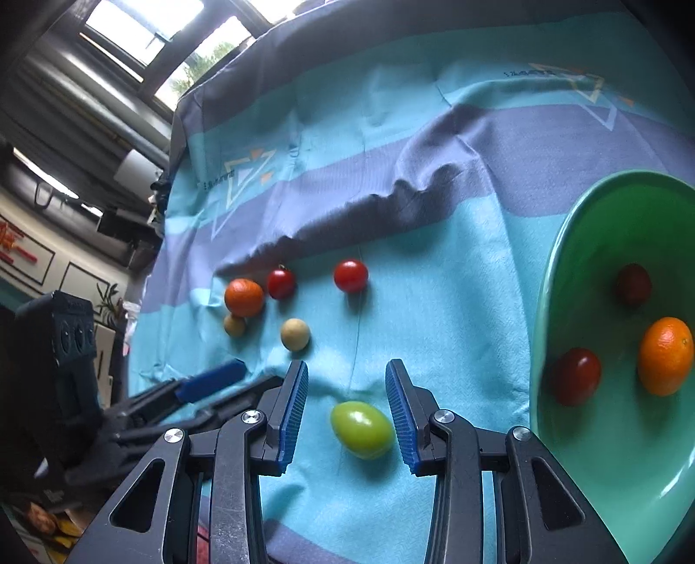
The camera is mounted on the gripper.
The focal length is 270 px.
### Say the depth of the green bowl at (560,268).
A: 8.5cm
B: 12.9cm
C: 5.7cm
A

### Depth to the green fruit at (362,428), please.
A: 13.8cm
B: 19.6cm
A

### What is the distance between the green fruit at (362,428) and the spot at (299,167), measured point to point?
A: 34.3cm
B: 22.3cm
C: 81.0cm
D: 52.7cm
A

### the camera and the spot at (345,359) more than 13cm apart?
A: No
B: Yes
B

